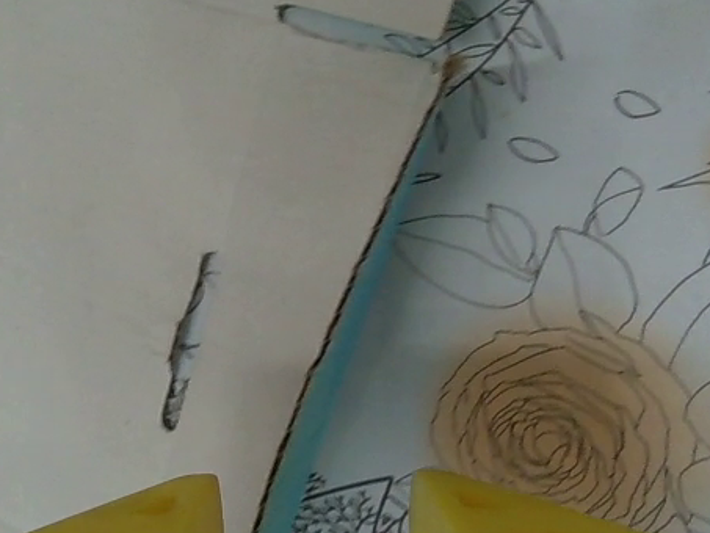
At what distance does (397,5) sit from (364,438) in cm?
7.6

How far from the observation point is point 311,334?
4.50 inches

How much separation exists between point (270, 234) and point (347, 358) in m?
0.03

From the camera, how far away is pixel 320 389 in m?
0.12

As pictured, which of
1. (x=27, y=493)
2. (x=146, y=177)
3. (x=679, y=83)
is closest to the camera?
(x=679, y=83)

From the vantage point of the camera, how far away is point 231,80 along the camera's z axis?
0.375 feet

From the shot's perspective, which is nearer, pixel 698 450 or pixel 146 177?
pixel 698 450

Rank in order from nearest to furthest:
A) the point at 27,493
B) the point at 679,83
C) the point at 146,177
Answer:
the point at 679,83 → the point at 146,177 → the point at 27,493

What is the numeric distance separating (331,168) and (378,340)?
3.2 centimetres

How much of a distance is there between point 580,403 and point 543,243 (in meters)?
0.03

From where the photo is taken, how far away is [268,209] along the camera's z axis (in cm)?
11.5

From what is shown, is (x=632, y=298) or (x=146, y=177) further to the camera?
(x=146, y=177)

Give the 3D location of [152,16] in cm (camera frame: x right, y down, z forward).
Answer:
(-4.0, -5.0, 11.8)

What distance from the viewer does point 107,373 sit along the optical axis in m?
0.13

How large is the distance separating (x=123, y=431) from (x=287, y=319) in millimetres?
49

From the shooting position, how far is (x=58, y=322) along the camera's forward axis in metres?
0.13

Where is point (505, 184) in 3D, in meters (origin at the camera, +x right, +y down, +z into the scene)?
(0.024, -0.013, 0.101)

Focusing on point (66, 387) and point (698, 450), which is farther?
point (66, 387)

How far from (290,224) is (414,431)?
44 mm

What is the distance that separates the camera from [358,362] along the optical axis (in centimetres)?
11.2

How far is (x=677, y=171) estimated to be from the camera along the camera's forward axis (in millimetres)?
93

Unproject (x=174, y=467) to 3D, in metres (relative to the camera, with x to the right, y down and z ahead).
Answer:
(-0.039, 0.043, 0.128)

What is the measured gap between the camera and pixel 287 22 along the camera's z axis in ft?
0.36
